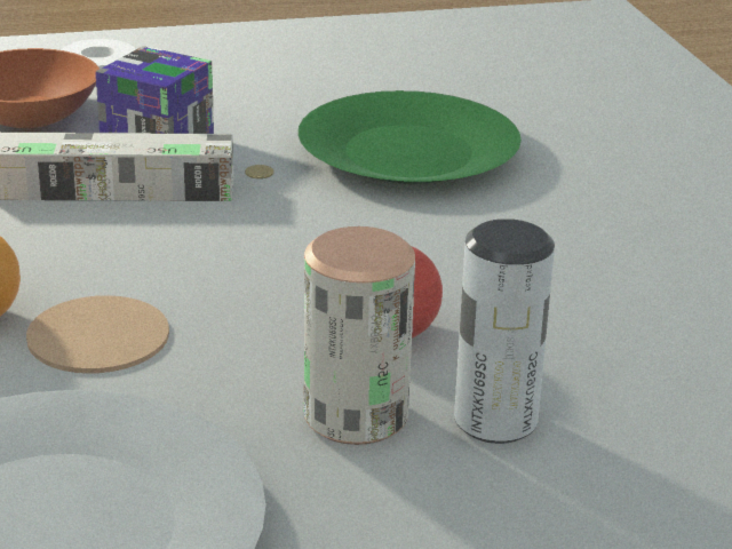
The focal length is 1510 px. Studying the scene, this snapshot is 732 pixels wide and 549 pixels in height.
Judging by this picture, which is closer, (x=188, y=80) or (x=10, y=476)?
(x=10, y=476)

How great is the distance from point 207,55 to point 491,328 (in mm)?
700

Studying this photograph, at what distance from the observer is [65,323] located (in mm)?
1046

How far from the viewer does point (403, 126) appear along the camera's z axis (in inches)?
53.38

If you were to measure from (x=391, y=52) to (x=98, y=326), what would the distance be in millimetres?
590

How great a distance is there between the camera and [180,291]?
1.096 m

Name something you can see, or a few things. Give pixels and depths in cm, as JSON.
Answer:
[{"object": "bowl", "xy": [25, 84], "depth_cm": 139.8}, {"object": "coin", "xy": [259, 172], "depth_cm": 127.0}, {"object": "can", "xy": [502, 329], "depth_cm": 89.4}, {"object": "box", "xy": [110, 167], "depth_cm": 120.5}]

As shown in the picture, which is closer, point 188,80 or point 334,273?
point 334,273

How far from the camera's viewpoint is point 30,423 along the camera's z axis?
92.7cm

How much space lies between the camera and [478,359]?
910 millimetres

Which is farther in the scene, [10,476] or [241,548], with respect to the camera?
[10,476]

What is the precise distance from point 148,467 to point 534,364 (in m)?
0.240

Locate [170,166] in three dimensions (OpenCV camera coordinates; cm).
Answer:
(-15.5, -8.6, 120.7)

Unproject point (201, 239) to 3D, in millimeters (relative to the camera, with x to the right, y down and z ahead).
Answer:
(-126, -27, 1166)

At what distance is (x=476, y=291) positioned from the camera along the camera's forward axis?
89.1cm

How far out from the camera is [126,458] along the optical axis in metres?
0.909

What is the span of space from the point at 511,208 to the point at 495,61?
331 mm

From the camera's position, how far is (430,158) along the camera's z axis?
1297 mm
